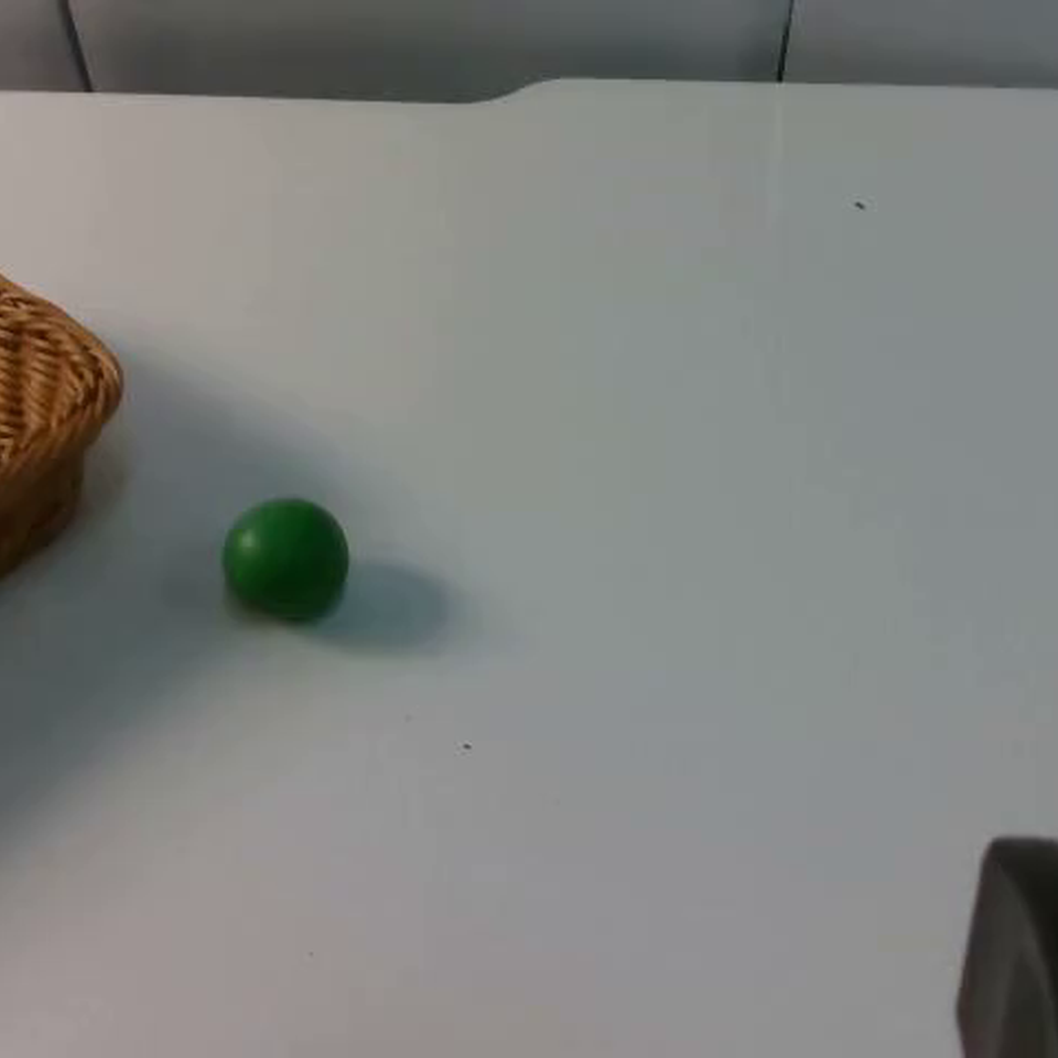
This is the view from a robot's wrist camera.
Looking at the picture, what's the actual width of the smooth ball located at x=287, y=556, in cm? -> The smooth ball located at x=287, y=556: about 4.5 centimeters.
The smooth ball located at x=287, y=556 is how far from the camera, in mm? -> 477 millimeters, roughly.
